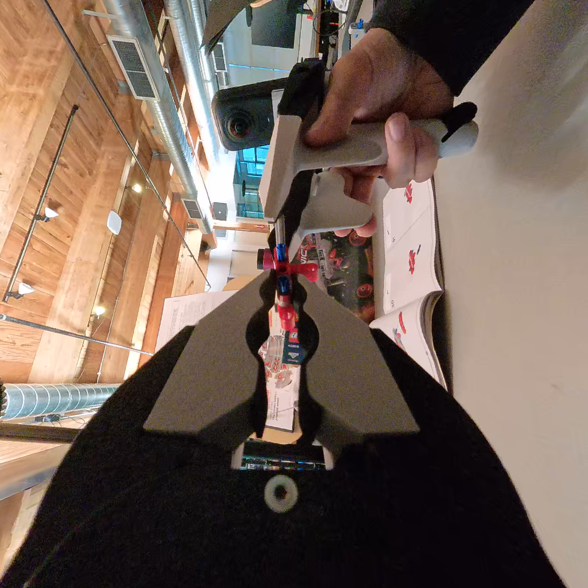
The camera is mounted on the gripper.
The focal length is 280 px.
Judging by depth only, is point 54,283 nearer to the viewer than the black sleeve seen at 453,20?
no
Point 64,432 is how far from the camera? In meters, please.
approx. 0.818 m
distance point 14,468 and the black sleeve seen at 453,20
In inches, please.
approx. 128.4 in
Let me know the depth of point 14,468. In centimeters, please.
approx. 199.6 cm
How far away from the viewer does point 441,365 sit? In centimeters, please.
approx. 25.8 cm
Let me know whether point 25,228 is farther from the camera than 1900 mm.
yes
